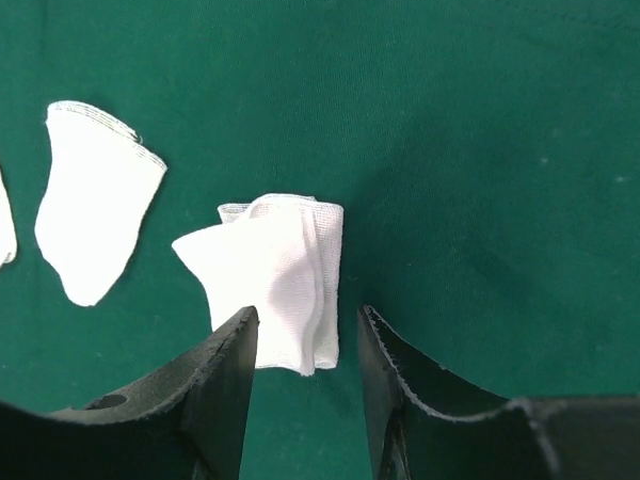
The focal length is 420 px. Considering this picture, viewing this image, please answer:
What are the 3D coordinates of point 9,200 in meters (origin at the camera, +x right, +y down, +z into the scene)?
(-0.137, -0.018, 0.185)

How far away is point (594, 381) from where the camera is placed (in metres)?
0.141

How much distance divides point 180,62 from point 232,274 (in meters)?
0.079

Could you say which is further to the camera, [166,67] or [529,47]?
[166,67]

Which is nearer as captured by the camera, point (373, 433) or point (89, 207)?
point (373, 433)

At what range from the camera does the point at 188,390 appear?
3.07 inches

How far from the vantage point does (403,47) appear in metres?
0.131

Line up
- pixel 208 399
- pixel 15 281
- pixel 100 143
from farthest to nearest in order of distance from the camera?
pixel 15 281
pixel 100 143
pixel 208 399

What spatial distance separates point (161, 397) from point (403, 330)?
0.329 feet

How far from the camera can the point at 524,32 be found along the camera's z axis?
12.1 centimetres

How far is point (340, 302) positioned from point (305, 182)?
0.047 meters

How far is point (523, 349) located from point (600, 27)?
104 mm

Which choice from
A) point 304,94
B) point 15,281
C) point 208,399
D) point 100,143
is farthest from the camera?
point 15,281

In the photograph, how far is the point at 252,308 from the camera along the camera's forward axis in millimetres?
141

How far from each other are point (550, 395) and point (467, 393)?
0.315 feet

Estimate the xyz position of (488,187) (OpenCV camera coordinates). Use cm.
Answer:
(5.5, -1.7, 13.5)

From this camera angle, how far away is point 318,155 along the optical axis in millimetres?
146

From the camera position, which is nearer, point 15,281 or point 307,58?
point 307,58

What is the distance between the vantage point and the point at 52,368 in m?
0.207

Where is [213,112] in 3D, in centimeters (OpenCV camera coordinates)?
(-3.9, -4.6, 15.2)

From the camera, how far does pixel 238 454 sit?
0.110 meters

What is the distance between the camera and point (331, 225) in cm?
14.4

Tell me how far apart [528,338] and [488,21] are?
0.344ft
